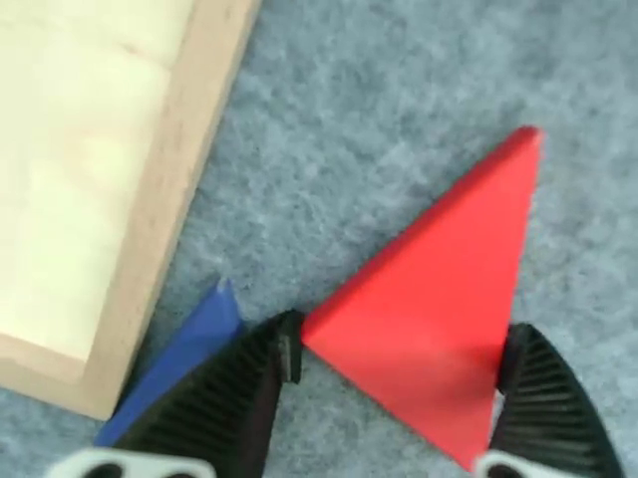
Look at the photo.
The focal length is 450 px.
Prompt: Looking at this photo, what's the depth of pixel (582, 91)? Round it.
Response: 9 centimetres

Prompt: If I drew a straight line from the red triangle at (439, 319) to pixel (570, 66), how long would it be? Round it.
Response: 6 centimetres

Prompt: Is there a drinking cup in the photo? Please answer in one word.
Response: No

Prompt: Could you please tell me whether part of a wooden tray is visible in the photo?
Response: Yes, it is.

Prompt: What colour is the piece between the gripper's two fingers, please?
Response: Bright red

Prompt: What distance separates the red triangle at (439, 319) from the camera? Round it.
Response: 10 centimetres

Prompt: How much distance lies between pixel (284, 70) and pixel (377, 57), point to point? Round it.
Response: 2 centimetres

